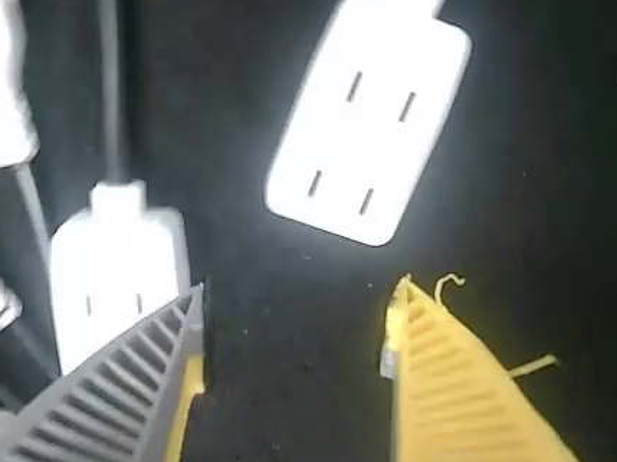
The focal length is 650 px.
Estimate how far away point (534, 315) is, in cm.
16.1
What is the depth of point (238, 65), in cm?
14.7
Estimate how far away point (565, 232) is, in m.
0.155
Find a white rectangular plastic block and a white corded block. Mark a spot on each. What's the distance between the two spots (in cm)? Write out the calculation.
White rectangular plastic block: at (387, 66), depth: about 13.4 cm
White corded block: at (118, 254), depth: about 14.0 cm
Difference across the image: about 6.8 cm
Depth difference = 14.0 - 13.4 = 0.6 cm
Total distance = sqrt(difference across the image^2 + depth difference^2) = sqrt(6.8^2 + 0.6^2) = 6.8 cm
